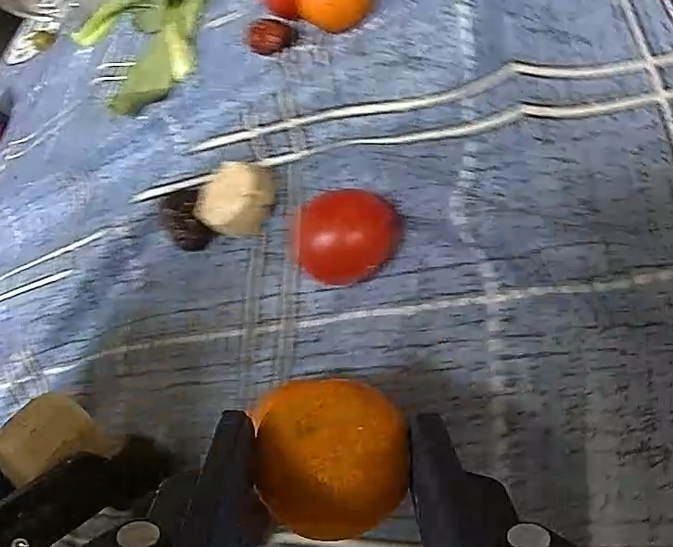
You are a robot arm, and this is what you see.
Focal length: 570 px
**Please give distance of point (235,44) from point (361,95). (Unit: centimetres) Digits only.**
11.1

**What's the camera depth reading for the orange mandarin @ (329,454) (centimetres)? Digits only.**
11.2

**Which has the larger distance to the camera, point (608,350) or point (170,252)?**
point (170,252)

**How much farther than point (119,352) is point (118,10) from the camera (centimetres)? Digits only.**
15.2

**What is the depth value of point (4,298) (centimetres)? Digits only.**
32.4

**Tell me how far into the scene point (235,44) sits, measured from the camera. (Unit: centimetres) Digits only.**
28.3

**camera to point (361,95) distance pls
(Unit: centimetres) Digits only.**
20.9

